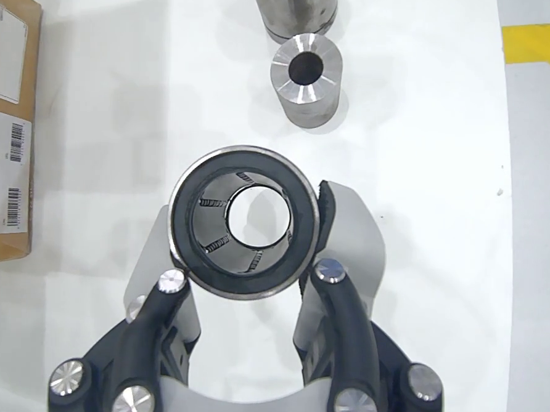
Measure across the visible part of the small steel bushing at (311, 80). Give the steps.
True span ≈ 3.6 cm
Edges: (271, 80), (340, 80)
Apparent span = 340 - 271 = 69 px
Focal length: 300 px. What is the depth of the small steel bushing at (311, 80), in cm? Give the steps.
Distance from the camera = focal length * true span / apparent span = 300 * 3.6 / 69 = 15.7 cm
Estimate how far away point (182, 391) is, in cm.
6.3
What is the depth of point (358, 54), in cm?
19.0
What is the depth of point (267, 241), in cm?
20.7
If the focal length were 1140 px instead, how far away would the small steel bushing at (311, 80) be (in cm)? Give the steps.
Distance from the camera = focal length * true span / apparent span = 1140 * 3.6 / 69 = 59.5 cm
